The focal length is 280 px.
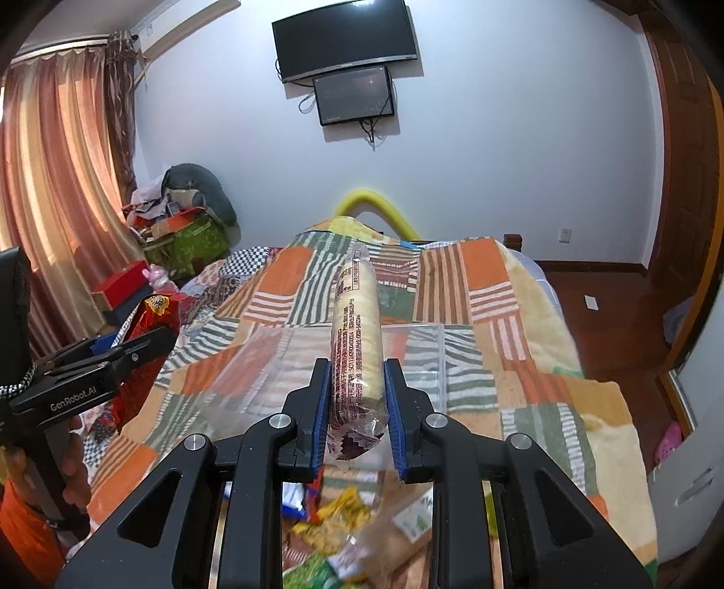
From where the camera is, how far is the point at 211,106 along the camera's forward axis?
129.6 cm

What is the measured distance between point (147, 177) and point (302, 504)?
244.8 cm

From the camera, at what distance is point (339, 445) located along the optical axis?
0.352 feet

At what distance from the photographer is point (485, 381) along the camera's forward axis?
0.980 feet

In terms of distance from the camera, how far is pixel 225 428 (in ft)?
1.052

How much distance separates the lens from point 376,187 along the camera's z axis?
1.472 m

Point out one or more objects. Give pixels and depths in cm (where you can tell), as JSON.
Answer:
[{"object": "TV", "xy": [343, 38]}, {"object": "patchwork quilt", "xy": [489, 290], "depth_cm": 55.7}, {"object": "clear plastic tray", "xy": [420, 335]}]

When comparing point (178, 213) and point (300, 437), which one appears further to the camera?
point (178, 213)

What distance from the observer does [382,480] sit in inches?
8.97

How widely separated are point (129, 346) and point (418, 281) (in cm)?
59.0

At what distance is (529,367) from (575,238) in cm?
158.2

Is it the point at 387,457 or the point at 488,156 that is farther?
the point at 488,156

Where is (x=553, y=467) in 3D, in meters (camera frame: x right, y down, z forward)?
(0.054, 0.045, 0.051)

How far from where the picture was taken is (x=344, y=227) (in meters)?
0.884

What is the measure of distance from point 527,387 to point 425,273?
0.423 m

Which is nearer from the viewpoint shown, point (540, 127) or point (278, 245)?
point (540, 127)

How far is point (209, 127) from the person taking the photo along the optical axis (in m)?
1.381

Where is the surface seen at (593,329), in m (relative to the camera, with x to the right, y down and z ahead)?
(1.212, 0.141, 1.025)
